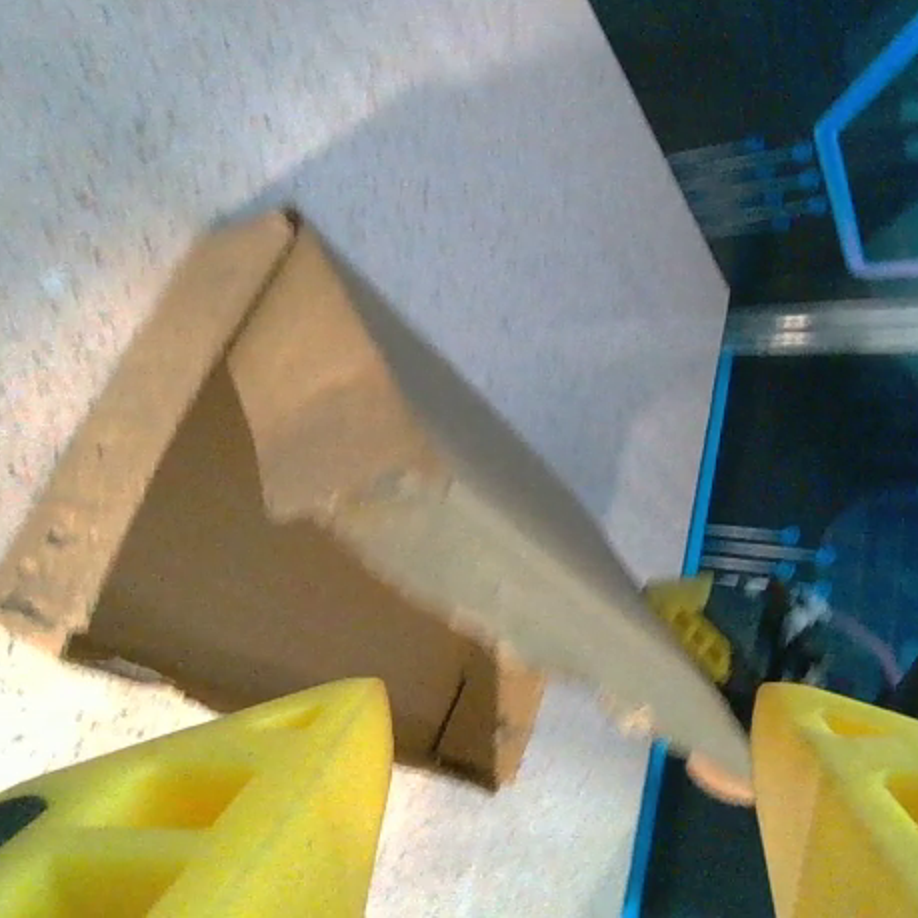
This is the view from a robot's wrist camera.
### Tell me whether the jaws would still fall short of the paper box @ [303, 501] once pushed 20 centimetres along their axis.
no

### How far sideways must you move the gripper to be aligned with the paper box @ [303, 501], in centimeters?
7.1 centimetres left, more or less.

